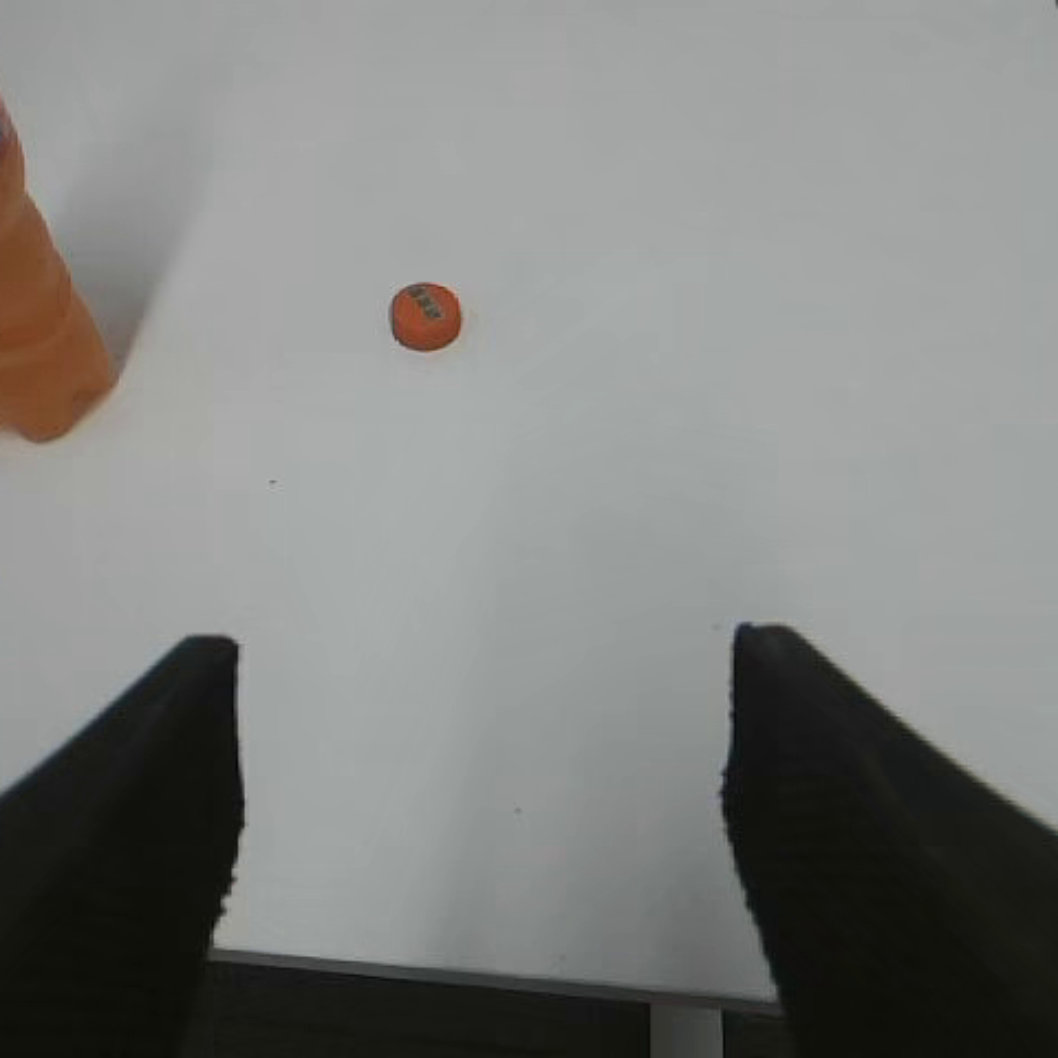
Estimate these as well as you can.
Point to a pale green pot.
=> I don't see a pale green pot.
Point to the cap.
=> (x=424, y=314)
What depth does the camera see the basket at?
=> I can't see the basket here.
